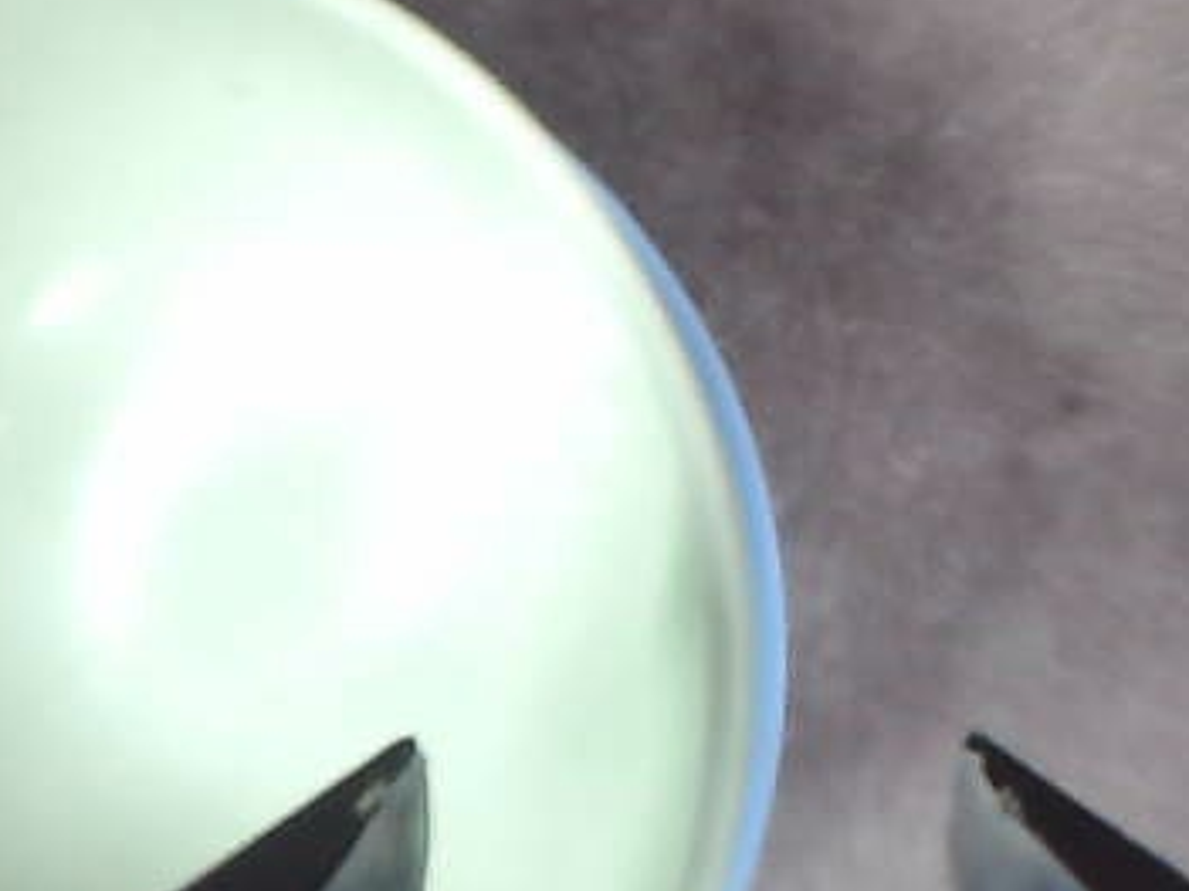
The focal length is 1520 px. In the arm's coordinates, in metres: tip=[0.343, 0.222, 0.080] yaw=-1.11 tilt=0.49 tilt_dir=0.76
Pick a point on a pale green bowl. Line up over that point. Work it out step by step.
Pale green bowl: at (143, 404)
Going straight down, the gripper lands at: (695, 776)
Offset right in the image ≈ -0.081 m
Offset up in the image ≈ 0.041 m
Image right, in the arm's axes = (cos(yaw), sin(yaw)) = (cos(-1.11), sin(-1.11)) = (0.445, -0.896)
Image up, in the arm's axes = (-sin(yaw), cos(yaw)) = (0.896, 0.445)
Move = offset right × image right + offset up × image up = -0.081 × (0.445, -0.896) + 0.041 × (0.896, 0.445) = (0.001, 0.091) m
Target = tip + move = (0.343, 0.222) + (0.001, 0.091) = (0.344, 0.313) m
Length of the move = √(0.001² + 0.091²) = 0.091 m
Lined up already (within 0.02 m)? 0.091 ≥ 0.02, so no
